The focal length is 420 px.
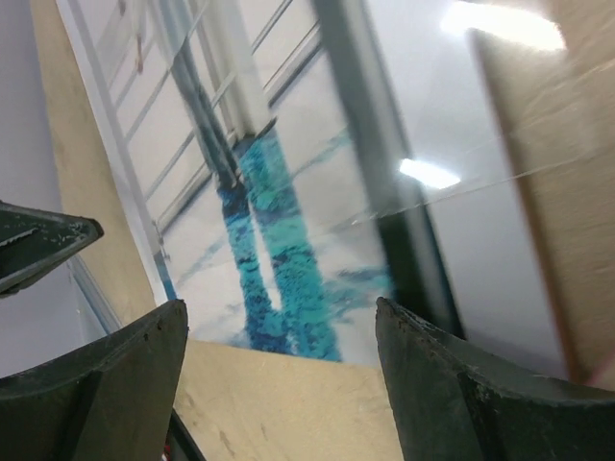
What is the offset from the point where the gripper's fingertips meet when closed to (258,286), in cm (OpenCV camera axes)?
(-1.6, 0.2, 7.4)

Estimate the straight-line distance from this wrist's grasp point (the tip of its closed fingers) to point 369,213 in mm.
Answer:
48

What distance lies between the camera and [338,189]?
16.1 centimetres

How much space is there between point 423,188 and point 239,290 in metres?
0.14

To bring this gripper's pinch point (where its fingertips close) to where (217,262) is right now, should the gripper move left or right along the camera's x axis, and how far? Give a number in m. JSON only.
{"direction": "left", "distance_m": 0.044}

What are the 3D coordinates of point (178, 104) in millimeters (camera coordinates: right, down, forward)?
(-73, -71, 230)

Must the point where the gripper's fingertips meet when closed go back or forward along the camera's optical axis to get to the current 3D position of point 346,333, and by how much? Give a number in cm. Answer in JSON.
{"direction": "forward", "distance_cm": 3.4}

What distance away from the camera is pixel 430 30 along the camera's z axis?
0.12 metres

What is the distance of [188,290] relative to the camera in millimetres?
290

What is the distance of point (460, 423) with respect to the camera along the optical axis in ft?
0.26

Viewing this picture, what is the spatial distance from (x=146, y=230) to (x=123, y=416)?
0.25 m

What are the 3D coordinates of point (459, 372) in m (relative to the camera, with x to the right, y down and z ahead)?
(0.029, 0.027, 0.081)

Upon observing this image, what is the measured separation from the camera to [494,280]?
0.12 m

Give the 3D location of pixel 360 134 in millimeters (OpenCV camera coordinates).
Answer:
(18, -33, 147)

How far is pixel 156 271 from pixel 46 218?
0.09 m

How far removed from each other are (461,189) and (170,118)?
180 millimetres

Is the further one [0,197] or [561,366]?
[0,197]

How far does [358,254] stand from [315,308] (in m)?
0.04

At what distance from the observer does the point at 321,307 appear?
18.9 cm

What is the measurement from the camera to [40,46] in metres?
0.42

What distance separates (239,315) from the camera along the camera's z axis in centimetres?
24.4

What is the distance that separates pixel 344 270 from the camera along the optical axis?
0.17 metres

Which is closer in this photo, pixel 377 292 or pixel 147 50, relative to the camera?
pixel 377 292

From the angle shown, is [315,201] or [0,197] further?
[0,197]

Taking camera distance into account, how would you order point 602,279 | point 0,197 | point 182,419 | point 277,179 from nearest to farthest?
point 602,279
point 277,179
point 182,419
point 0,197

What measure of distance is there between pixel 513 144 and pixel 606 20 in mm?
31

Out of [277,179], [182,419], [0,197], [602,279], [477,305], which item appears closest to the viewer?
[602,279]
